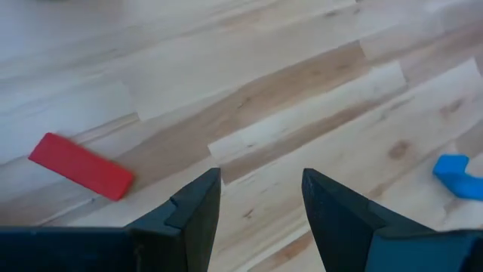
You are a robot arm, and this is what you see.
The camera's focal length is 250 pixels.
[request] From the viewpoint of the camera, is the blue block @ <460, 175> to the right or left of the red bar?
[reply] right
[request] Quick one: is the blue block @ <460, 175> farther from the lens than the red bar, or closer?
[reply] farther
